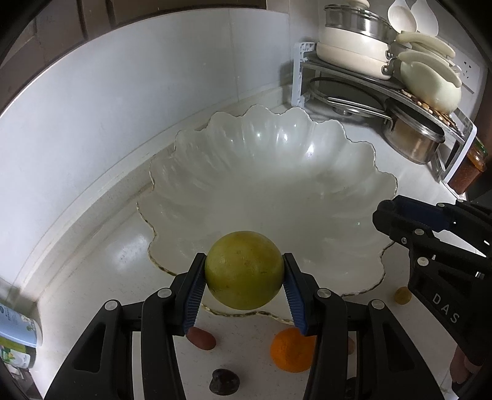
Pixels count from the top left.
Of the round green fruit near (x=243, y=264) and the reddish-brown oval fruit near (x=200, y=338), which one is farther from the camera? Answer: Seen from the camera, of the reddish-brown oval fruit near (x=200, y=338) and the round green fruit near (x=243, y=264) the further one is the reddish-brown oval fruit.
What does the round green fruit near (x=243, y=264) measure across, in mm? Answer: The estimated width of the round green fruit near (x=243, y=264) is 43 mm.
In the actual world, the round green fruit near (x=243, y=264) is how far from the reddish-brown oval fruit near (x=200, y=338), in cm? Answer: The segment joining the round green fruit near (x=243, y=264) and the reddish-brown oval fruit near (x=200, y=338) has a length of 11.5 cm.
